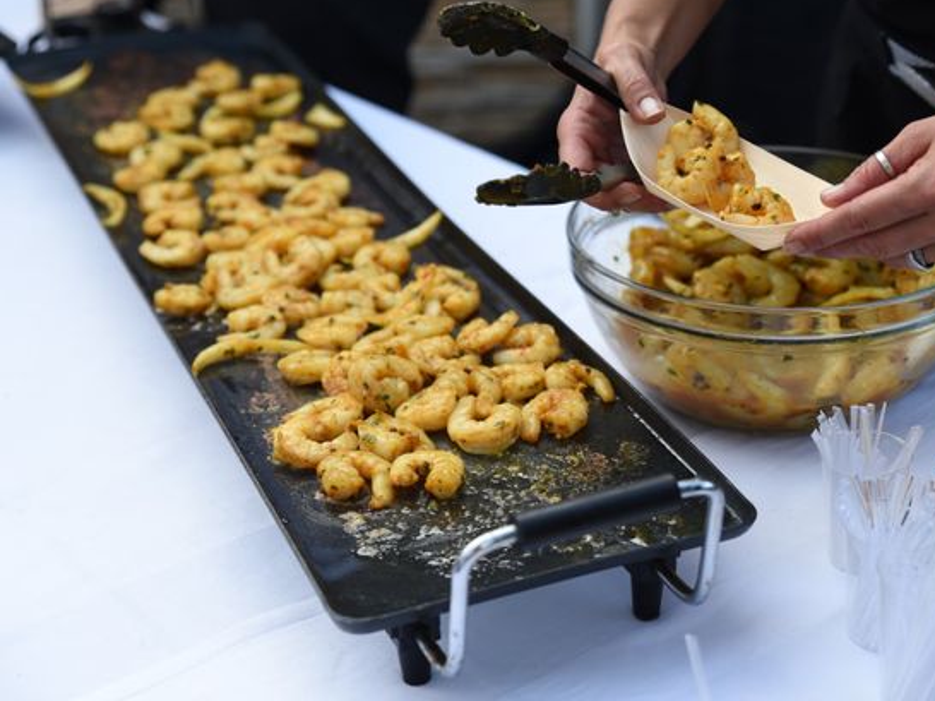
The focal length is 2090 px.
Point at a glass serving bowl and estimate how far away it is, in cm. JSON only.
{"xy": [762, 340], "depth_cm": 135.4}
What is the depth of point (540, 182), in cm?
135.6
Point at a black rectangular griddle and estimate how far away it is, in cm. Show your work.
Pixel: (420, 525)
Edge pixels: (45, 52), (651, 617)
Size in pixels = √((651 − 45)² + (617 − 52)²) = 829 px
Real size ≈ 52.3 cm
Distance = focal length × real size / size in pixels = 2090 × 52.3 / 829 = 131.9 cm
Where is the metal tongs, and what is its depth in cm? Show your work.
Pixel: (560, 57)
Edge pixels: (492, 2), (579, 199)
Size in pixels = √((579 − 492)² + (199 − 2)²) = 215 px
Real size ≈ 14.1 cm
Distance = focal length × real size / size in pixels = 2090 × 14.1 / 215 = 137.1 cm
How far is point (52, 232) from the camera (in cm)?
180.6
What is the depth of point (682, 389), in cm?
141.1
